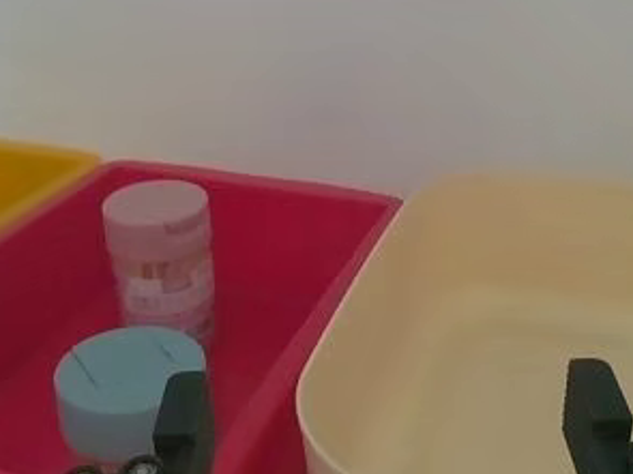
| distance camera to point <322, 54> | 50.2cm |
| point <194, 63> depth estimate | 53.4cm |
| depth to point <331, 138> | 52.7cm |
